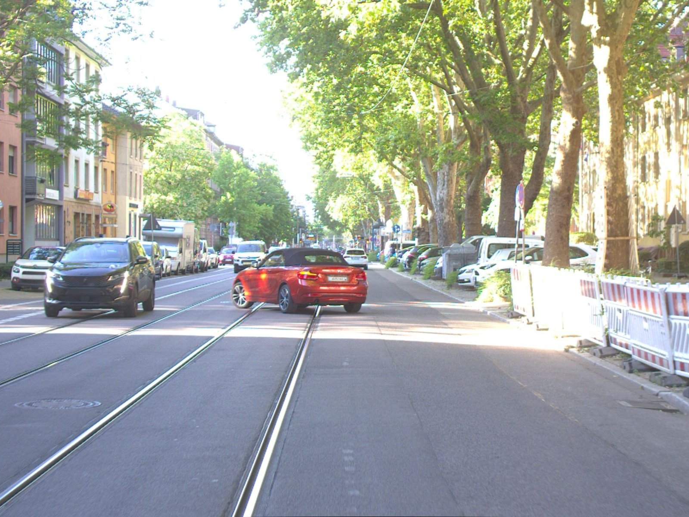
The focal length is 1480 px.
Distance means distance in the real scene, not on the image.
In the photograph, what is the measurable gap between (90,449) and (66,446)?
1.00 feet

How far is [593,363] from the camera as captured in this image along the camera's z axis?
2023 centimetres

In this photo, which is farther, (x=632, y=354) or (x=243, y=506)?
(x=632, y=354)

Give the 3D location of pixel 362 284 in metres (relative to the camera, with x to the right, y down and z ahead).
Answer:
(0.39, 0.57, 31.47)

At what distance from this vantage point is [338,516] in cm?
824

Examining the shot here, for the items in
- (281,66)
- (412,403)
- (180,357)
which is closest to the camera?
(412,403)

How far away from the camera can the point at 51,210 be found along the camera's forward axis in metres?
77.5

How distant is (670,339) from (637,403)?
184 cm

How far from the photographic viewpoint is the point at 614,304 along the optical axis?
20.5m

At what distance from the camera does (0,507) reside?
8.47 metres

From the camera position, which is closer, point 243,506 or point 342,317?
point 243,506

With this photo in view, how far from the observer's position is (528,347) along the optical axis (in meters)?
22.7

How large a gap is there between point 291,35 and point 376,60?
167 inches

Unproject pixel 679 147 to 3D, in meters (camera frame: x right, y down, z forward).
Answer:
(18.07, -5.97, 79.33)

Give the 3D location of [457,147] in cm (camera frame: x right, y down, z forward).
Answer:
(590, -580, 7732)

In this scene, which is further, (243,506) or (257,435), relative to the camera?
(257,435)

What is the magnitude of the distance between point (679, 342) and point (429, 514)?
8.69m

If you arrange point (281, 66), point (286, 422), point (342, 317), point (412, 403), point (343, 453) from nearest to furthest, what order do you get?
point (343, 453) → point (286, 422) → point (412, 403) → point (342, 317) → point (281, 66)

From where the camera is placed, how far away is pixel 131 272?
99.3 feet

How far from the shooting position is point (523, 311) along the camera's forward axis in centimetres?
3125

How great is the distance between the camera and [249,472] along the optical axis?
9.81 metres

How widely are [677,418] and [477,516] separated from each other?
630cm

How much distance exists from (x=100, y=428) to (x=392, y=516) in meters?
4.43
